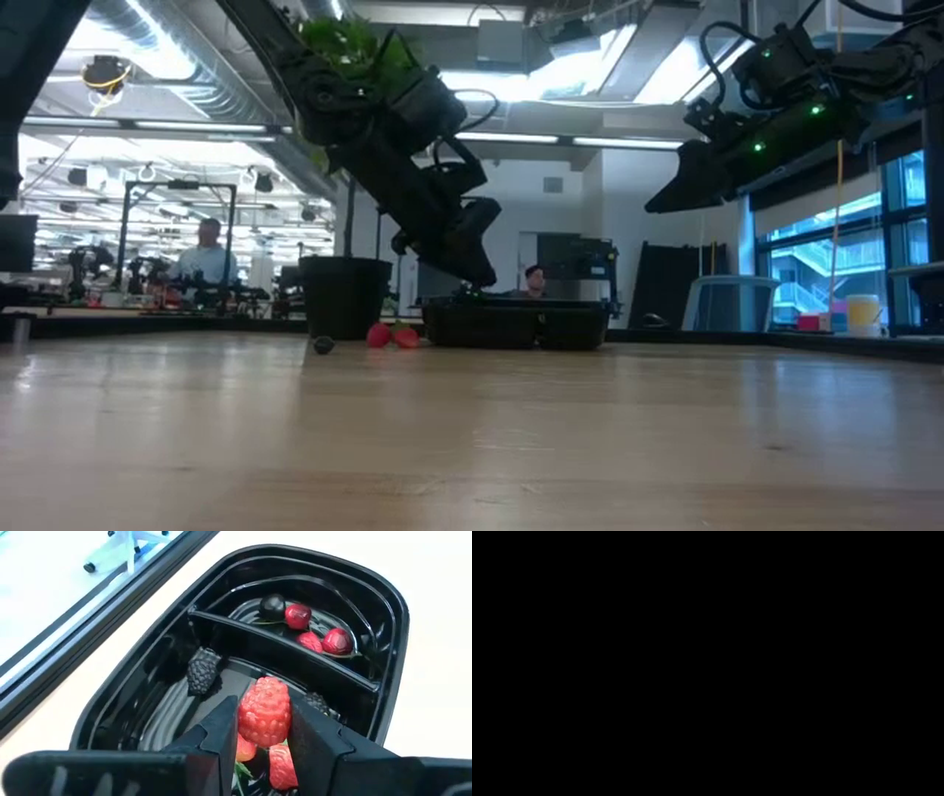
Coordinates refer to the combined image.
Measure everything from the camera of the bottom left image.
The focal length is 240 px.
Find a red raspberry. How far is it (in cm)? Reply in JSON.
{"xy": [264, 707], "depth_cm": 9.5}
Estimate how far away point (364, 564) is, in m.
0.258
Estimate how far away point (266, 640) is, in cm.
17.4
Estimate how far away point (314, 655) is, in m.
0.161
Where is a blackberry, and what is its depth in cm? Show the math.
Pixel: (202, 671)
Edges: (202, 659), (202, 694)
Size in pixels = 694 - 659 = 35 px
Actual size ~ 2.8 cm
Distance from the camera = focal length * actual size / size in pixels = 240 * 2.8 / 35 = 19.2 cm
